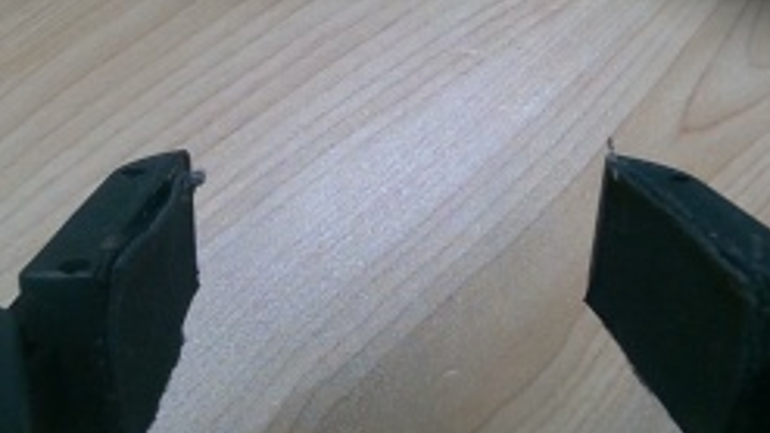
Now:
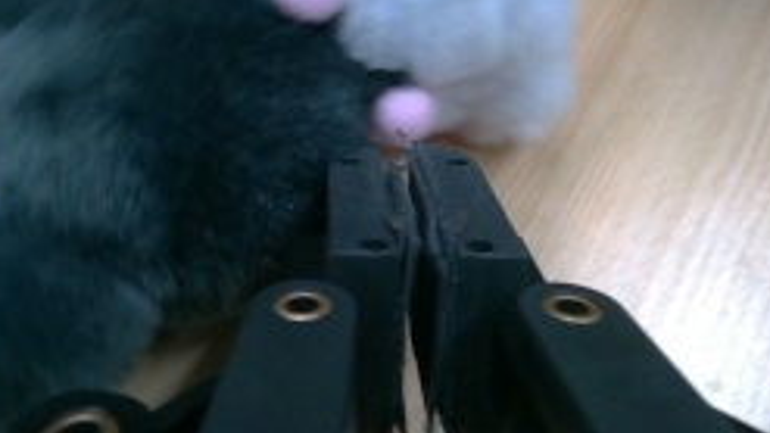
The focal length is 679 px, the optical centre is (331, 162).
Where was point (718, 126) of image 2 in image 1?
out of view
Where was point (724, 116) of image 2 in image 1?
out of view
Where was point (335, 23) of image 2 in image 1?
moved
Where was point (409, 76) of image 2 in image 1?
moved
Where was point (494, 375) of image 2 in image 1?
on the gripper
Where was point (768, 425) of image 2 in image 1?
out of view
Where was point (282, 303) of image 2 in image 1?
on the gripper
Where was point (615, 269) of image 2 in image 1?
out of view
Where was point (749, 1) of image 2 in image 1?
out of view
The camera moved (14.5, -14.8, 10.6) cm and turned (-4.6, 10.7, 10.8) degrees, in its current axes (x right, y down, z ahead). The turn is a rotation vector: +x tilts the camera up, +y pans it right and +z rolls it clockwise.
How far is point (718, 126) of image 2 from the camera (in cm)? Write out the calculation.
Match in image 1: out of view, so can't triangulate
Depth by eye ≈ 14.0 cm
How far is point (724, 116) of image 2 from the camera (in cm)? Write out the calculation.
Match in image 1: out of view, so can't triangulate
Depth by eye ≈ 14.1 cm
